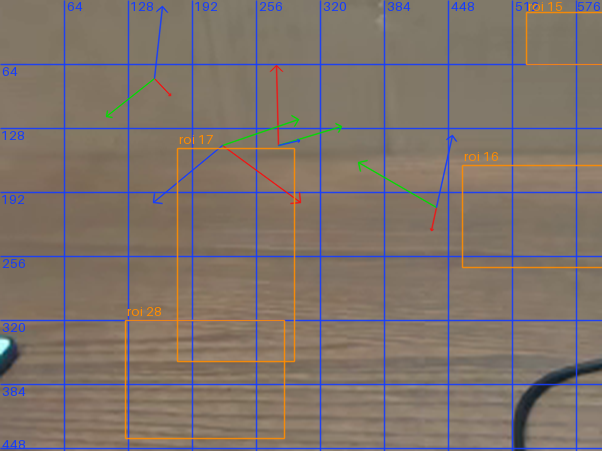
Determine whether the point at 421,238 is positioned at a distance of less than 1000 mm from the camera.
yes

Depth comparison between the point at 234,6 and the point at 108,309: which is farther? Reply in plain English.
Of the point at 234,6 and the point at 108,309, the more remote from the camera is the point at 234,6.

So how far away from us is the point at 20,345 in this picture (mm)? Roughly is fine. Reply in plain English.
In this image, the depth of the point at 20,345 is roughly 481 mm.

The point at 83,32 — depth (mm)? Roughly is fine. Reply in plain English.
In this image, the depth of the point at 83,32 is roughly 703 mm.

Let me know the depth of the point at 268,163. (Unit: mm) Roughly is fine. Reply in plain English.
From the look of it, the point at 268,163 is 669 mm from the camera.

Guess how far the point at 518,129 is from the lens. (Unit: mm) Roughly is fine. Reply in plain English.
The distance between the camera and the point at 518,129 comes out to 611 mm.

